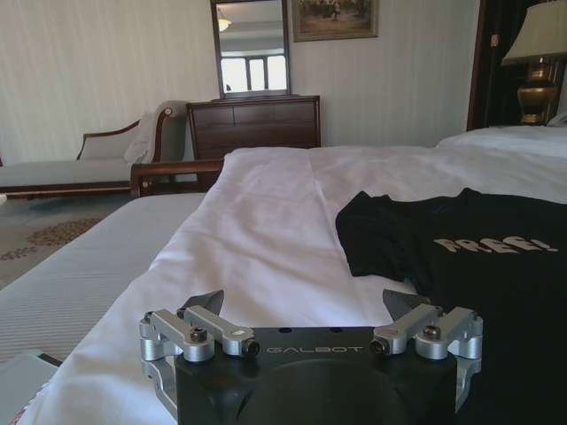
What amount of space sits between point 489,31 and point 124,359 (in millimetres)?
3974

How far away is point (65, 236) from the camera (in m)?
2.486

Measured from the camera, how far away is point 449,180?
89.0 cm

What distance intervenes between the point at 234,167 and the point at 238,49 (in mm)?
2467

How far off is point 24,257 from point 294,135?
7.198ft

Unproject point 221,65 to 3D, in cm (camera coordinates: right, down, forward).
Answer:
(-61.1, -145.3, 332.4)

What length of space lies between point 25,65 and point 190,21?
165.5 cm

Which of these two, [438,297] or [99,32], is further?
[99,32]

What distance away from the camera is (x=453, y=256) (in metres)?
0.472

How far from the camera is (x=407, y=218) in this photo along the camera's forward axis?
2.040ft

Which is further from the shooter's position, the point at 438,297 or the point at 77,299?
the point at 77,299

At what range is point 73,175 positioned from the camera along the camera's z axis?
2.917 m

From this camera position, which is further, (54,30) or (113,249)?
(54,30)

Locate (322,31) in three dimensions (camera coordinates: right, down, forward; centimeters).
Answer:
(35.0, -176.2, 327.9)

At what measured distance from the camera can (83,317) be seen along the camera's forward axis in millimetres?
688

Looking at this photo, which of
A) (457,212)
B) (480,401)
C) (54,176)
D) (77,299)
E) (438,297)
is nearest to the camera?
(480,401)

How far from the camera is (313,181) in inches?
36.02

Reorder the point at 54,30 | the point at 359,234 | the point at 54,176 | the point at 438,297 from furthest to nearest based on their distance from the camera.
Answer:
the point at 54,30 > the point at 54,176 > the point at 359,234 > the point at 438,297

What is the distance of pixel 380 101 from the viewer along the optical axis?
3.493m

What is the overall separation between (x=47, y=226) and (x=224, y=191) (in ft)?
8.190

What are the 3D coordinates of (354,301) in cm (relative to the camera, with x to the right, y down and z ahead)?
(7.4, 9.0, 37.6)

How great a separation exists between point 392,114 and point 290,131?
3.839ft

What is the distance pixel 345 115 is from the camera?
352.7cm
